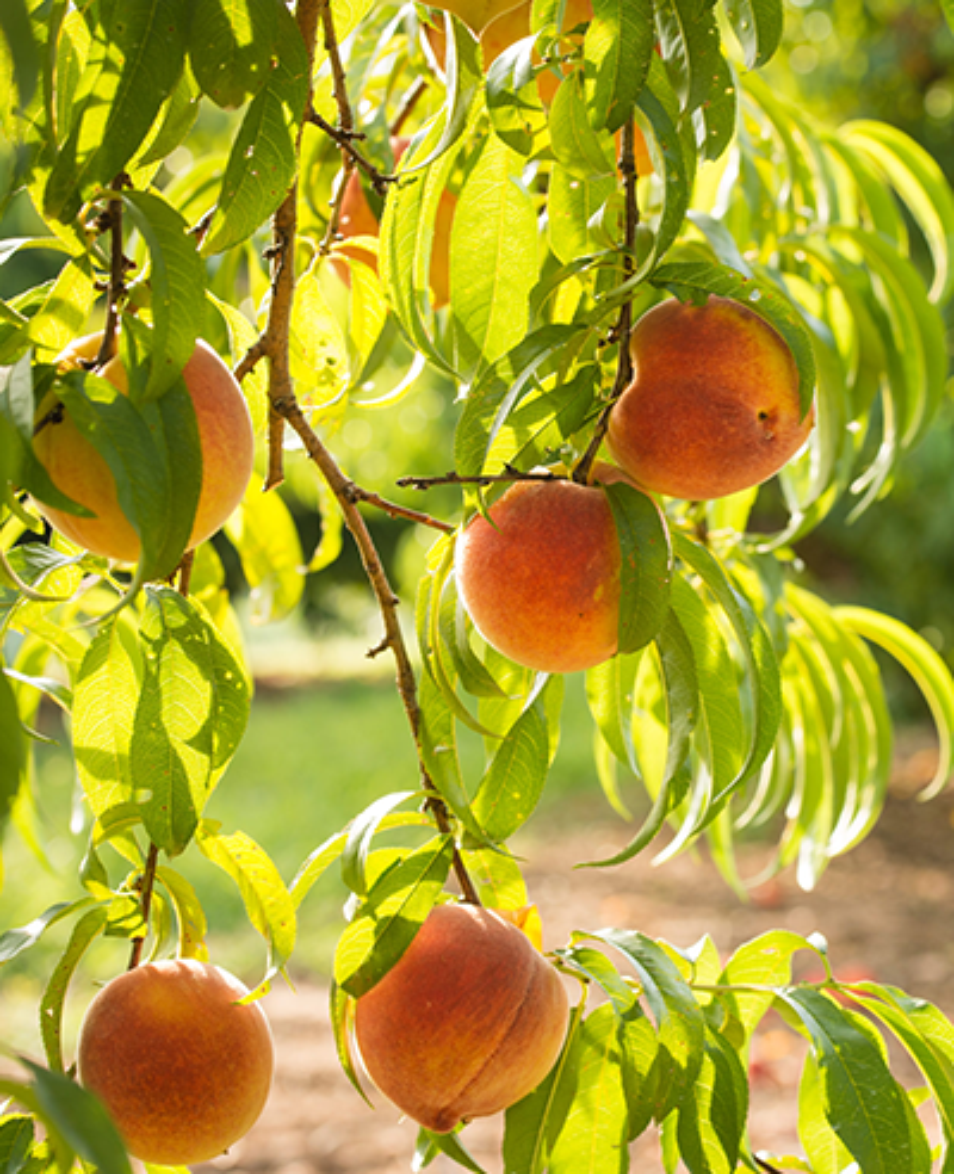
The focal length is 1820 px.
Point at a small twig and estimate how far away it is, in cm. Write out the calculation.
Pixel: (626, 306)
Endpoints: (583, 483), (630, 120)
Span in pixels = √((630 - 583)² + (483 - 120)²) = 366 px
Actual span ≈ 12.4 cm
Depth = focal length × actual span / span in pixels = 1820 × 12.4 / 366 = 61.7 cm
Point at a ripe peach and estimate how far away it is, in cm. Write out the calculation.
Pixel: (98, 478)
Endpoints: (39, 504), (249, 416)
Span in pixels = √((249 - 39)² + (504 - 416)²) = 228 px
Actual span ≈ 7.2 cm
Depth = focal length × actual span / span in pixels = 1820 × 7.2 / 228 = 57.5 cm
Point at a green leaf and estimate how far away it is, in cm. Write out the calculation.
Pixel: (184, 714)
Endpoints: (175, 853), (187, 600)
Span in pixels = √((187 - 175)² + (853 - 600)²) = 253 px
Actual span ≈ 8.9 cm
Depth = focal length × actual span / span in pixels = 1820 × 8.9 / 253 = 64.0 cm
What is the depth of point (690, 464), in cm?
61.0
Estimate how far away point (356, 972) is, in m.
0.628
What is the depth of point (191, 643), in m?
0.642
